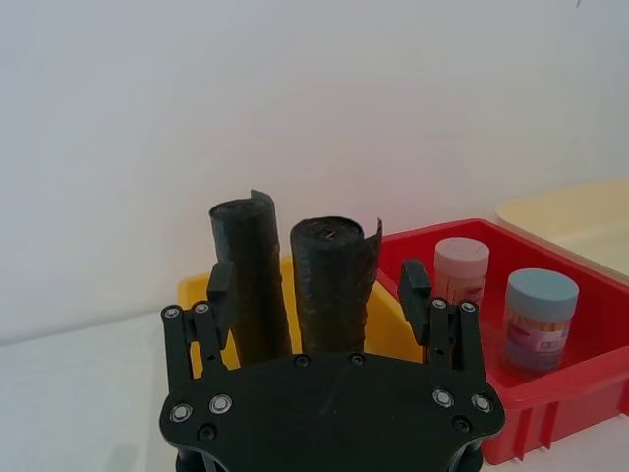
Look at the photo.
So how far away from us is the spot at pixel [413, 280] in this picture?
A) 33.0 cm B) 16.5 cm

B)

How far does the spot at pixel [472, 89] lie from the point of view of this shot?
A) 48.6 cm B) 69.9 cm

A)

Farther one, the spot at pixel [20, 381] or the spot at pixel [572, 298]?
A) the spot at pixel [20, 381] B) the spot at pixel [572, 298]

A)

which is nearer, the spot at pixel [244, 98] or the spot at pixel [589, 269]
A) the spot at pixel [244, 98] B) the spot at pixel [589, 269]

B)

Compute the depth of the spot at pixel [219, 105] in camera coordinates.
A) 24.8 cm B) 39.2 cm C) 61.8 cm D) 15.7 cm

B)

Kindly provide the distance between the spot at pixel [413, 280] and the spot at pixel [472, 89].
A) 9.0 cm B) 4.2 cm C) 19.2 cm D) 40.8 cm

D)

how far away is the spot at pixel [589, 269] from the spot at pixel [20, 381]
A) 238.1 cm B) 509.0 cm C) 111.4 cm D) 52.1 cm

D)

